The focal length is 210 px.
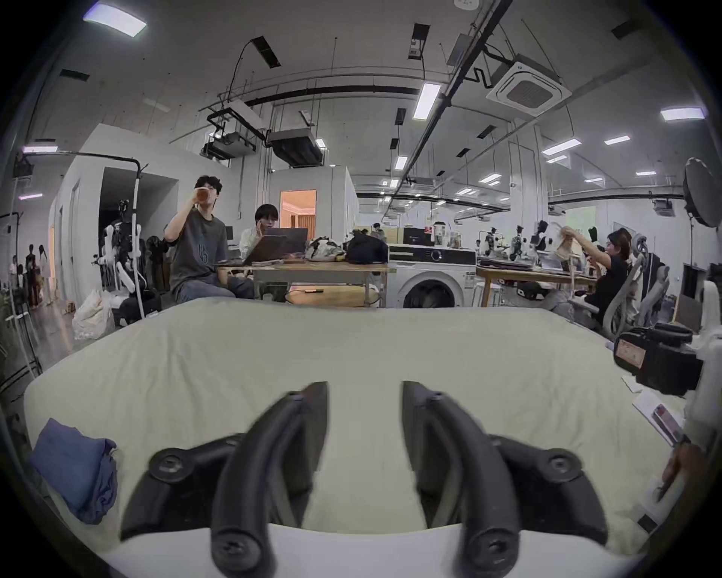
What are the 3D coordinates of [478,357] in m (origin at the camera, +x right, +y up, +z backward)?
(0.326, -0.187, -0.519)

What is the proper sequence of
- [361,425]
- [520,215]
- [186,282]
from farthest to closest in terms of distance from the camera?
1. [520,215]
2. [186,282]
3. [361,425]

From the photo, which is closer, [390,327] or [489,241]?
[390,327]

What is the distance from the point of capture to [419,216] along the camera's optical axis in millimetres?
7757

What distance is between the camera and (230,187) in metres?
4.707

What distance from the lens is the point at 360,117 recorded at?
5506mm

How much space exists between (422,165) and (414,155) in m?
2.250

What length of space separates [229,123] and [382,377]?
6.003m

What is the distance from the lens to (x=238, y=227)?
5145mm

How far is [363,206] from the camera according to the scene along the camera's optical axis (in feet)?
26.399

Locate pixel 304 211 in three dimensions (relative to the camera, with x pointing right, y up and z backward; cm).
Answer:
(-175.7, 242.6, -619.1)

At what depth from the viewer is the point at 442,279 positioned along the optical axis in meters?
1.258

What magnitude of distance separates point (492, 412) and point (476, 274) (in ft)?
3.735

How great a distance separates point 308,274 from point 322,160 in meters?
5.767

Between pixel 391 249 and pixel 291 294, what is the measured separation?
90.4 cm

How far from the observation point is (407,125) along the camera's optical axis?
5.922 meters

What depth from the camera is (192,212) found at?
1066 millimetres

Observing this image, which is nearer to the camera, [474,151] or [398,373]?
[398,373]

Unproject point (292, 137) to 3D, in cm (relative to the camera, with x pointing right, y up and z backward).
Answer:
(-156.8, 349.4, -394.0)

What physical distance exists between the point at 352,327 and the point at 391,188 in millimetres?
8439

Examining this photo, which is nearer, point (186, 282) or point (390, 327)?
point (390, 327)

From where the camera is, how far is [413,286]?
4.221ft

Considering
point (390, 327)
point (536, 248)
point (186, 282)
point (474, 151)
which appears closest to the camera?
point (390, 327)
